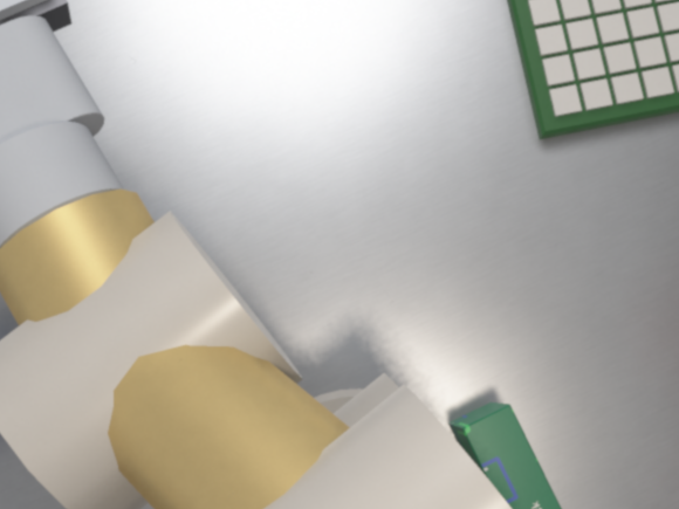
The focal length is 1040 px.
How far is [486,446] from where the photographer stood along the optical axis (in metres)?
0.531

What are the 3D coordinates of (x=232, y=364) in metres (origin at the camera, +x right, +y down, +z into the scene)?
(-0.042, 0.043, 0.409)

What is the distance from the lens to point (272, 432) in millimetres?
376

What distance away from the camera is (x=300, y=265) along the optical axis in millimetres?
618

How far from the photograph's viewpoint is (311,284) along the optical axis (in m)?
0.617

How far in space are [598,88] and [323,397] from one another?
244mm

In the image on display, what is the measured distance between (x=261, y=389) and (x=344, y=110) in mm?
273

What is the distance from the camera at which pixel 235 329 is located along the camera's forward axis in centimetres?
42.0

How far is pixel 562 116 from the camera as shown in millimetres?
615

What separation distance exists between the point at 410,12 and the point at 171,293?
0.970 feet

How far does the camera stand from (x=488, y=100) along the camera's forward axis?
631 millimetres

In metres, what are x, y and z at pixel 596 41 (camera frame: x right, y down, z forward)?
(0.154, -0.128, 0.617)

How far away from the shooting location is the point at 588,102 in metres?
0.613

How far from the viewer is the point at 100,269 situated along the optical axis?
0.435m

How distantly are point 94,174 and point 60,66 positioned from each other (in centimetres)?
6.0

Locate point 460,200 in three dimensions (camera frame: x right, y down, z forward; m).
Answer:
(0.073, -0.032, 0.623)
